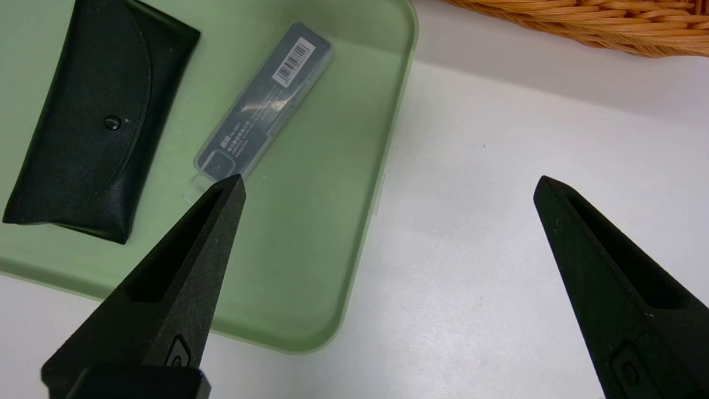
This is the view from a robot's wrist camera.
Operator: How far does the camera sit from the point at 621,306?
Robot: About 7.5 cm from the camera.
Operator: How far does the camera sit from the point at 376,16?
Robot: About 27.5 cm from the camera.
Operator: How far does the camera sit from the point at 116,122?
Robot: About 24.9 cm from the camera.
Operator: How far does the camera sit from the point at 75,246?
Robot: About 28.4 cm from the camera.
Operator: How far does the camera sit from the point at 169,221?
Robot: About 28.1 cm from the camera.
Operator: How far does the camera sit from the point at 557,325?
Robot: About 27.3 cm from the camera.
